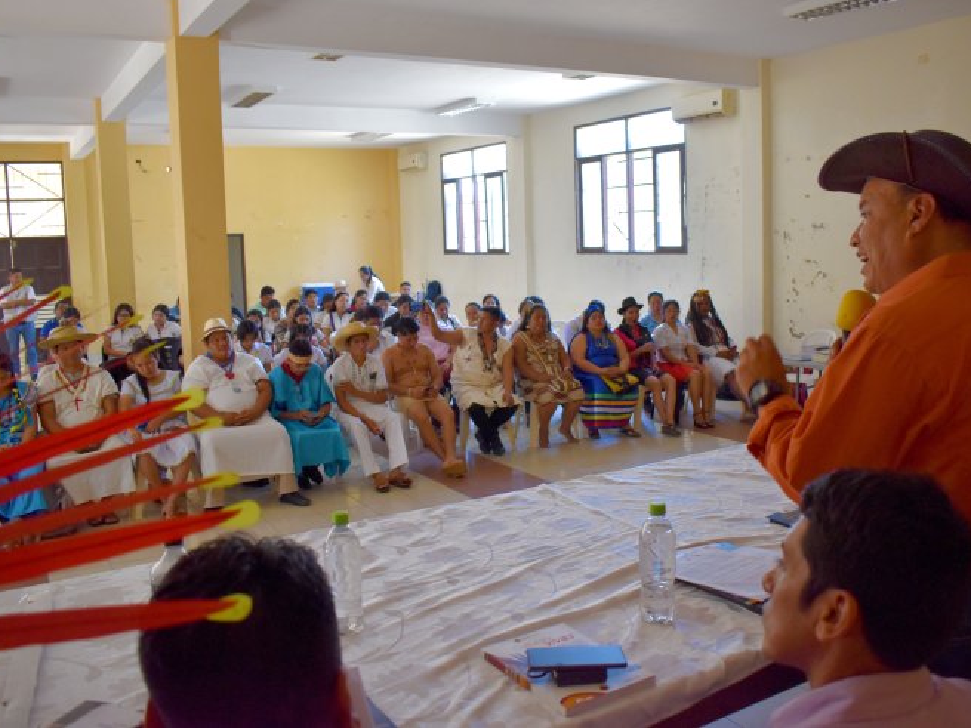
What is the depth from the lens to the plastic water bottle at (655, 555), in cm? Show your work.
Edge pixels: (657, 501), (657, 624)
Real span parallel to the image plane ~ 27.6 cm
Apparent span = 624 - 501 = 123 px
Focal length ~ 930 px
Distance = focal length * real span / apparent span = 930 * 27.6 / 123 = 208.7 cm
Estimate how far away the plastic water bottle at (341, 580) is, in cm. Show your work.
Edge pixels: (340, 511), (345, 633)
Real span parallel to the image plane ~ 27.2 cm
Apparent span = sqrt((345 - 340)**2 + (633 - 511)**2) = 122 px
Distance = focal length * real span / apparent span = 930 * 27.2 / 122 = 207.3 cm
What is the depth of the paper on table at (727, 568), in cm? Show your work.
Edge pixels: (676, 552), (764, 576)
Real span parallel to the image plane ~ 20.7 cm
Apparent span = sqrt((764 - 676)**2 + (576 - 552)**2) = 91 px
Distance = focal length * real span / apparent span = 930 * 20.7 / 91 = 211.5 cm
